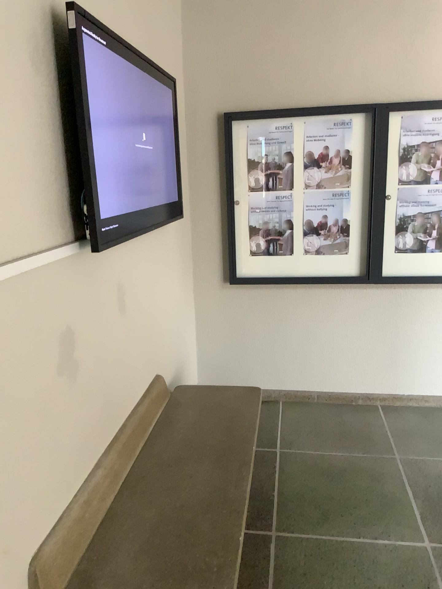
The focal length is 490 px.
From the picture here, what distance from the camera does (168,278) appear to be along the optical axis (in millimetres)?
2826

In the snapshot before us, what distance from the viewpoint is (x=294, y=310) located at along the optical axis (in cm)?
343

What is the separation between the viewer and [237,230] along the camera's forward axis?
131 inches

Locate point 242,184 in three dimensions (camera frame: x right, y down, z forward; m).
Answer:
(0.14, -0.69, 3.25)

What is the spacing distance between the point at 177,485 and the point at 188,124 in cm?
230

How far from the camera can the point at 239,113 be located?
3.15 metres

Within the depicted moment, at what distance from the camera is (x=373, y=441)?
9.71 ft

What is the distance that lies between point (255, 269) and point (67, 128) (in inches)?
81.5

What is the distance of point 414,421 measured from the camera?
3168mm

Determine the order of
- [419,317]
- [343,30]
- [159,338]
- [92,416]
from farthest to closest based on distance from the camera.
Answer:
[419,317]
[343,30]
[159,338]
[92,416]

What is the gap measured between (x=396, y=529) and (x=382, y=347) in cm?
138

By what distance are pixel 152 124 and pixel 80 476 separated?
1.50 m

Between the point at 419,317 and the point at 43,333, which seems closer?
the point at 43,333

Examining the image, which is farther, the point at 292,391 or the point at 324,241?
the point at 292,391

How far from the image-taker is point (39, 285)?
1.40 meters

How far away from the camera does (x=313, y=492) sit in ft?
8.23

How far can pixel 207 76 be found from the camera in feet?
10.3

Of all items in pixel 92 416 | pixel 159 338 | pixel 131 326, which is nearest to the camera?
pixel 92 416

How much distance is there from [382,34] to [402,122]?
1.73 feet

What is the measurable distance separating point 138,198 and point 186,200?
137 cm

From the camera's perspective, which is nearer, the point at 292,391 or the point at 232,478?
the point at 232,478

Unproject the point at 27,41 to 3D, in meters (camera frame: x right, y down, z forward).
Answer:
(-0.52, -0.67, 1.34)

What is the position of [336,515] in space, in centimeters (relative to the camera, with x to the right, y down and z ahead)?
(55, 108, 234)
